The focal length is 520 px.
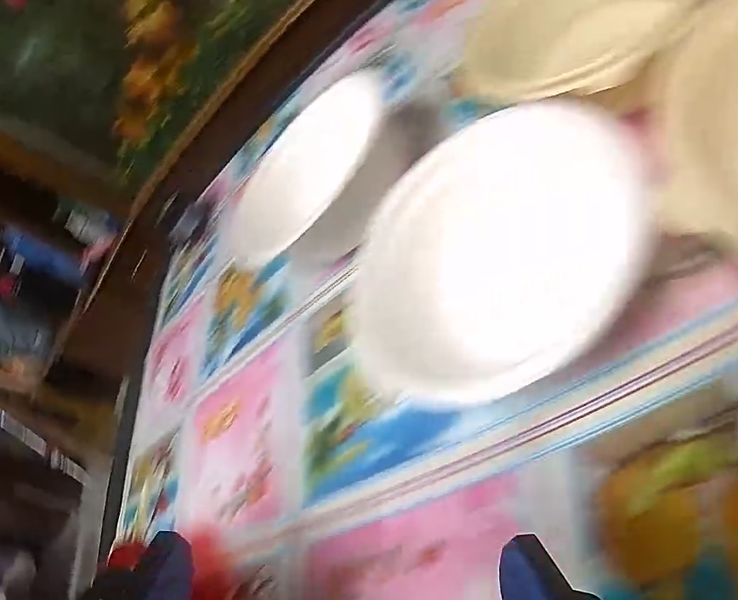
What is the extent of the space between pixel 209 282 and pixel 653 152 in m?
0.444

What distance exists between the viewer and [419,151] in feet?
1.121

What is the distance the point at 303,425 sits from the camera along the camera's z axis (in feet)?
0.968

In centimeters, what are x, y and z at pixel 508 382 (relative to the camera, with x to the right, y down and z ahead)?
(4.2, 2.4, 15.3)

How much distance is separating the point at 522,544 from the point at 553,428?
0.296ft

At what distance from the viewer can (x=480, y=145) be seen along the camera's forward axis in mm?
219

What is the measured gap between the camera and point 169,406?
1.529 ft

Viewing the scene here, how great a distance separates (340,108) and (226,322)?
0.681ft

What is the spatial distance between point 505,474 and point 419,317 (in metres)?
0.076

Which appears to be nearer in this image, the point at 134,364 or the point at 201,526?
the point at 201,526

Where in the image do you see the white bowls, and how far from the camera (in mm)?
(307,174), 389 mm

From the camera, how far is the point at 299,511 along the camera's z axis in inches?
10.24

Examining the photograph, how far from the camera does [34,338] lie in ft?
5.461

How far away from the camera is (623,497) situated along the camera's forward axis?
0.483 ft

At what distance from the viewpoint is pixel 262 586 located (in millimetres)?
252

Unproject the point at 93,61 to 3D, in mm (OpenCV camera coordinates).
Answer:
(-730, -698, 1203)

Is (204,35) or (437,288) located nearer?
(437,288)

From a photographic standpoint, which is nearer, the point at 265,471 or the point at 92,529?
the point at 265,471
